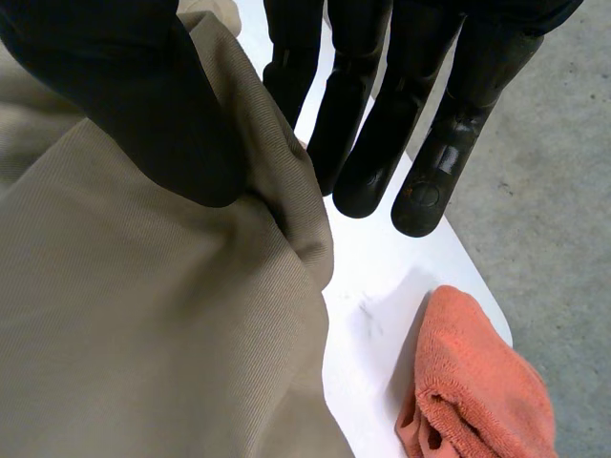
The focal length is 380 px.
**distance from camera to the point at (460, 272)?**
approx. 590 mm

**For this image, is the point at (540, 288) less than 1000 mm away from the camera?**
yep

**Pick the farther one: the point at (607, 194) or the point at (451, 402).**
the point at (607, 194)

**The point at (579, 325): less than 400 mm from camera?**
nope

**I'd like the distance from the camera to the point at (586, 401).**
approx. 632 mm

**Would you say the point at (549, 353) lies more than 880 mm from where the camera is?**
nope

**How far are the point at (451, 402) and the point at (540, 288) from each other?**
approx. 453 mm

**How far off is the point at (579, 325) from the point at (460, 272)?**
approx. 222 mm

